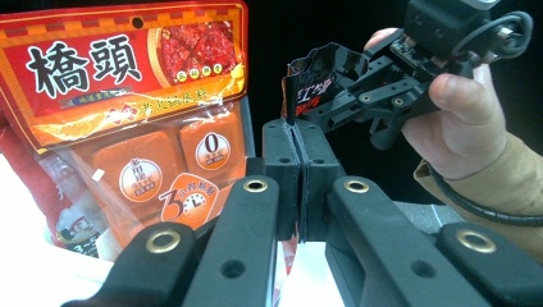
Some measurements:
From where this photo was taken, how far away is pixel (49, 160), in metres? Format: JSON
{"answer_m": 0.199}

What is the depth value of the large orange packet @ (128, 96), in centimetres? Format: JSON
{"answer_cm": 21.3}

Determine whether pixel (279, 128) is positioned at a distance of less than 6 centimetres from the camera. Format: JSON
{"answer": false}

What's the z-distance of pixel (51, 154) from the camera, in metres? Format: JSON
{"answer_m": 0.195}

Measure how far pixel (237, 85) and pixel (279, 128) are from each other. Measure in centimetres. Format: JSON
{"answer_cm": 16.5}

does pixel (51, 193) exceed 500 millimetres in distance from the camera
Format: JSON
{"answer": false}

